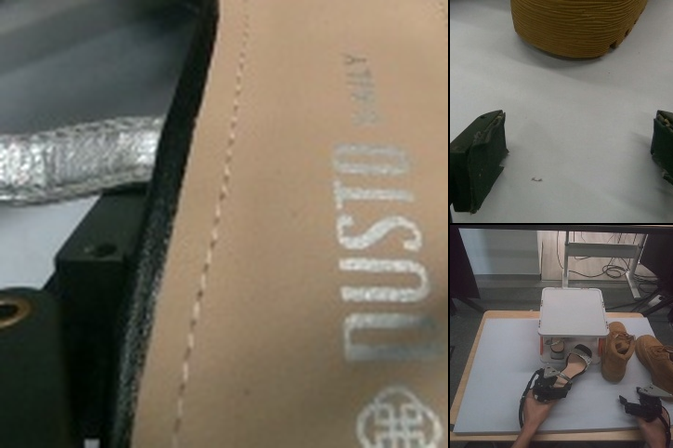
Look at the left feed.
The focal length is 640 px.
Checking pixel (28, 440) against pixel (7, 224), the one with less depth is pixel (28, 440).
The z-distance from the camera to pixel (45, 28) is 0.176 m.
Seen from the camera, pixel (53, 77) lies at a depth of 0.177 m.
